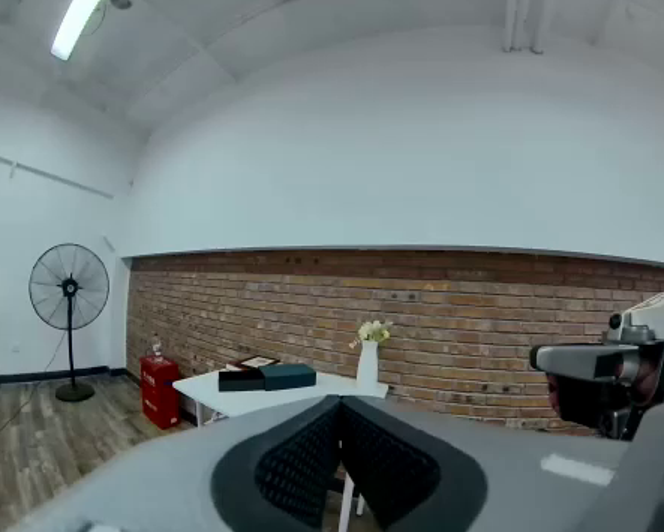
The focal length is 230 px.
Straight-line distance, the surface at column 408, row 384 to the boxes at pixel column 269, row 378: 0.661 metres.
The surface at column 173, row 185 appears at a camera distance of 1.823 metres.
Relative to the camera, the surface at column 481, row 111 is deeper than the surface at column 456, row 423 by 0.853 metres.
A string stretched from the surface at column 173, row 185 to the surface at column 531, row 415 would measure 3.036 metres.
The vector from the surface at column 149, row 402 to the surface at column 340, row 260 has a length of 1.945 metres.
